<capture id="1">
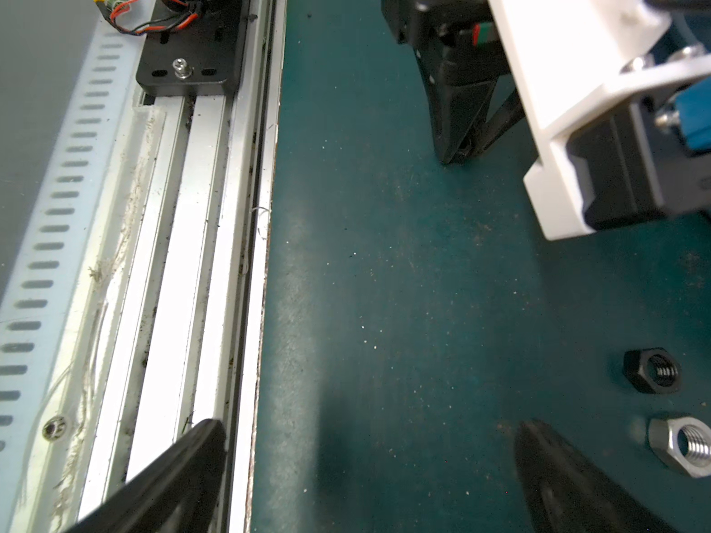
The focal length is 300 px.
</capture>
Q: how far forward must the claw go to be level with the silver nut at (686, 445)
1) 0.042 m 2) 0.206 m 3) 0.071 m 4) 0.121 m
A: 1) 0.042 m
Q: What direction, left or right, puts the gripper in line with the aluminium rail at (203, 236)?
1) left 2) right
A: 1) left
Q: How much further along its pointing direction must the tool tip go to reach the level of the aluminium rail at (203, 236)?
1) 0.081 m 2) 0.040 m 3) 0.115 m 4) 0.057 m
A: 3) 0.115 m
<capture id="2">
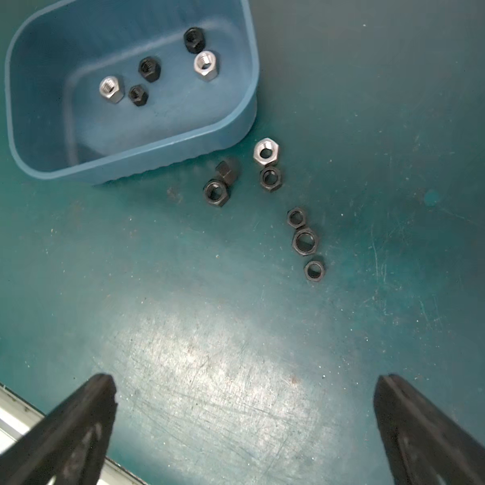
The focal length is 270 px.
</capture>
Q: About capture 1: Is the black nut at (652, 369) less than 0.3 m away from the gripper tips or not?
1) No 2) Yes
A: 2) Yes
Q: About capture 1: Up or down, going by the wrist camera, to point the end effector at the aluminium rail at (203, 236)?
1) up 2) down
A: 1) up
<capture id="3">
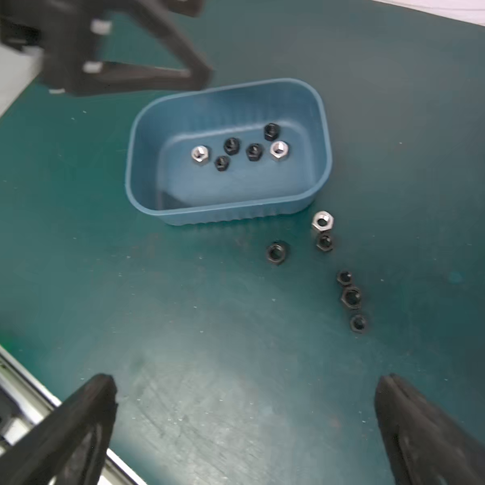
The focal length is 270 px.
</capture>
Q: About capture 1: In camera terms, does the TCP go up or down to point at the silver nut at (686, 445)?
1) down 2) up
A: 1) down
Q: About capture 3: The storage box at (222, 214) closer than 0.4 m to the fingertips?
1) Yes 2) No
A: 1) Yes
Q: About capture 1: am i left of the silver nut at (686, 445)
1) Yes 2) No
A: 1) Yes
